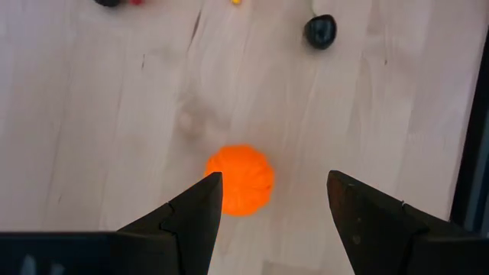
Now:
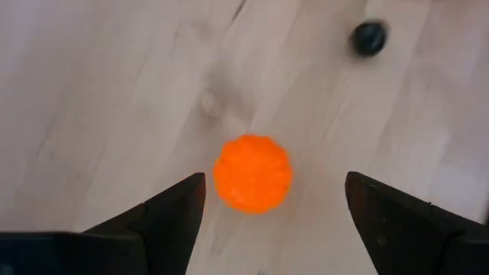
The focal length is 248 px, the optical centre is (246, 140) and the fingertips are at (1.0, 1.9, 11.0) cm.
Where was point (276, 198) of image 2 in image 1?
[261, 200]
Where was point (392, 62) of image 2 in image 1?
[348, 45]
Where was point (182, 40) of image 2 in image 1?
[150, 68]
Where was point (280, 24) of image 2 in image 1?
[237, 34]
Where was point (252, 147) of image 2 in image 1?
[232, 157]
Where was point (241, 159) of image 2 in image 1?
[225, 169]
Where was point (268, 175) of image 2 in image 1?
[250, 181]
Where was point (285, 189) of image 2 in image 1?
[268, 189]
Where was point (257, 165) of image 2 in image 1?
[239, 173]
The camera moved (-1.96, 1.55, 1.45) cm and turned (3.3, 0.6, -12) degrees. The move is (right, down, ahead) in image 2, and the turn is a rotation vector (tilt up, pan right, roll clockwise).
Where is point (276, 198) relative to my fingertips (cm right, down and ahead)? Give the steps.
Same point in image 1: (261, 200)
Lens distortion: small
Corrected for the turn = (261, 200) rotated by (-3.3, -0.6, 12) degrees = (244, 217)
Parallax in x = 244 - 276 = -32 px
Pixels from centre = 244 - 246 = -2 px
Depth = (focal length · move right - pixels from centre · move ahead) / parallax = (248 · (-1.96) - (-2) · 1.45) / (-32) = (-486.08 - (-2.9)) / (-32) = -483.18 / (-32) = 15.1 cm
Right of the camera = (x - centre x) · depth / focal length = (276 - 246) · 15.1 / 248 = 1.8 cm
Down from the camera = (y - centre y) · depth / focal length = (198 - 140) · 15.1 / 248 = 3.5 cm
From the fingertips = (right, down, depth) - fingertips = (1.8, 3.5, 15.1) - (1.0, 1.9, 11.0) = (0.8, 1.6, 4.1) cm
Between the fingers? no
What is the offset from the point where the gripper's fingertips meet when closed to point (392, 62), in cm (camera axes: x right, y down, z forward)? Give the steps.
Same point in image 1: (348, 45)
Lens distortion: small
Corrected for the turn = (348, 45) rotated by (-3.3, -0.6, 12) degrees = (359, 84)
Parallax in x = 359 - 392 = -33 px
Pixels from centre = 359 - 246 = 113 px
Depth = (focal length · move right - pixels from centre · move ahead) / parallax = (248 · (-1.96) - 113 · 1.45) / (-33) = (-486.08 - 163.85) / (-33) = -649.93 / (-33) = 19.7 cm
Right of the camera = (x - centre x) · depth / focal length = (392 - 246) · 19.7 / 248 = 11.6 cm
Down from the camera = (y - centre y) · depth / focal length = (62 - 140) · 19.7 / 248 = -6.2 cm
From the fingertips = (right, down, depth) - fingertips = (11.6, -6.2, 19.7) - (1.0, 1.9, 11.0) = (10.6, -8.1, 8.7) cm
Between the fingers? no
